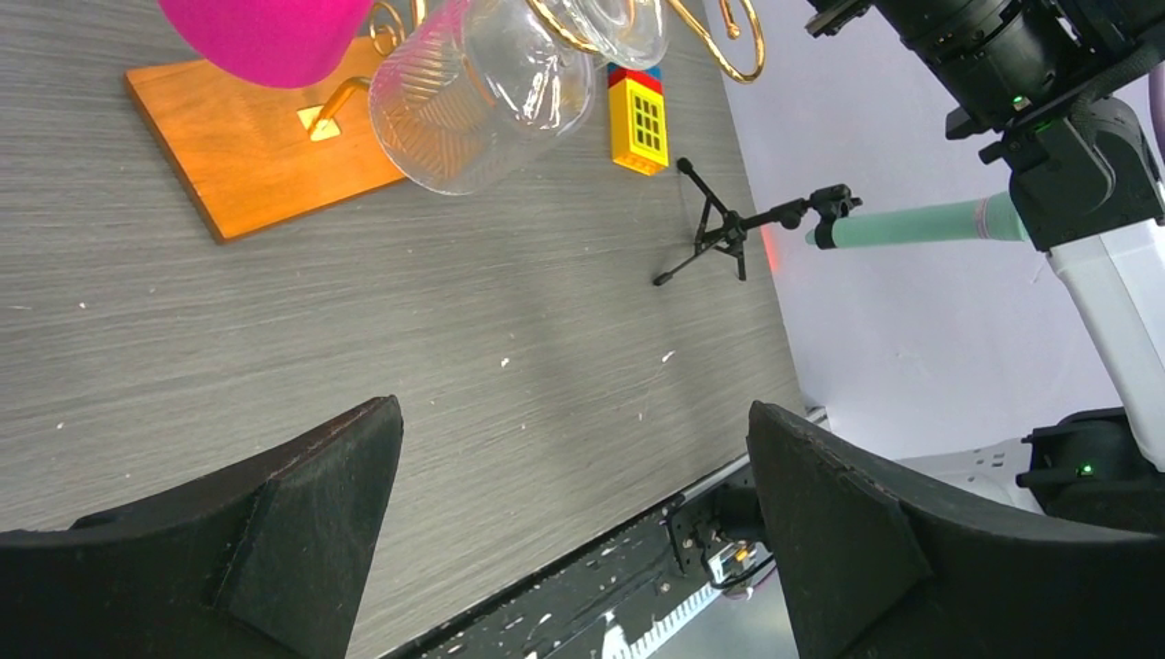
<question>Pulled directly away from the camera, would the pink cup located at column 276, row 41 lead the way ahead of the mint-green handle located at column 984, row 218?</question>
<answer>no</answer>
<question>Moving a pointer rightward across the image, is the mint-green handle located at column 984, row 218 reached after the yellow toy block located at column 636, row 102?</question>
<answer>yes</answer>
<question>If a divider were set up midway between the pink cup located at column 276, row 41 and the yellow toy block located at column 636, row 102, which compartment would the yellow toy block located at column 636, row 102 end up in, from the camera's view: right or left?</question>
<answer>right</answer>
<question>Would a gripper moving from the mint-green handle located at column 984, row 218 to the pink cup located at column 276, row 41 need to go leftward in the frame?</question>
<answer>yes</answer>
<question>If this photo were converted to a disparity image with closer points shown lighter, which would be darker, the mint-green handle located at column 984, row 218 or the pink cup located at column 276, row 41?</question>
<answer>the mint-green handle</answer>
